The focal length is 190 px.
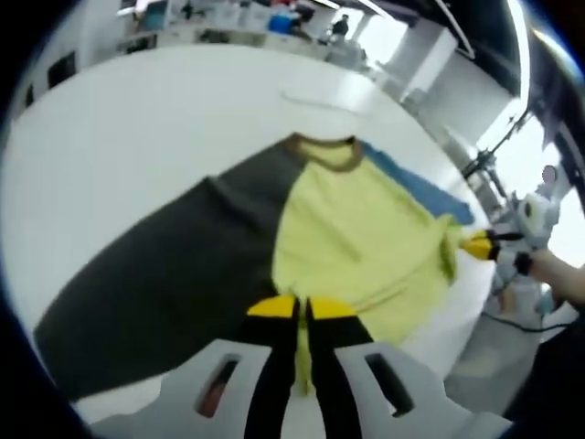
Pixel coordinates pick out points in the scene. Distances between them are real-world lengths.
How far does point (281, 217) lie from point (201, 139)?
15.0cm

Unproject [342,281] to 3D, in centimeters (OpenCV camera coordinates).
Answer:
(3.8, 6.1, 16.6)

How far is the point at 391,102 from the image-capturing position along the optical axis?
74.3cm

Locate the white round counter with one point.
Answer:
(137, 137)

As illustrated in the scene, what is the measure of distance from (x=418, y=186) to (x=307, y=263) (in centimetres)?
31.0

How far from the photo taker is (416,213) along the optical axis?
0.913ft

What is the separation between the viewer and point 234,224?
0.17 meters

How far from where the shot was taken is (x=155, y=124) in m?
0.20

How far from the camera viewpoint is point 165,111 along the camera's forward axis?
0.731ft

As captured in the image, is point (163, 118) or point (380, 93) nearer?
point (163, 118)

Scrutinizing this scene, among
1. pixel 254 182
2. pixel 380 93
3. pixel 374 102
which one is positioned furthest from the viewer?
pixel 380 93

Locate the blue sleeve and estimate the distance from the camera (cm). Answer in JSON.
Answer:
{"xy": [420, 187], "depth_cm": 34.5}

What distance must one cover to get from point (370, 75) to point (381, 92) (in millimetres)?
1844

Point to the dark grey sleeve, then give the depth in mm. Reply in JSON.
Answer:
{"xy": [164, 275], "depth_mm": 124}

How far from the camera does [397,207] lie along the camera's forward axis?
27.3cm

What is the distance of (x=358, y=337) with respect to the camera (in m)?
0.07

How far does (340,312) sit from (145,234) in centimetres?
16.8

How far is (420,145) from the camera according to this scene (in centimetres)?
52.8

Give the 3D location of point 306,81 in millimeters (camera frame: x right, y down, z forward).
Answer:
(18, -379, 467)

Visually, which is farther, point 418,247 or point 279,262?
point 418,247
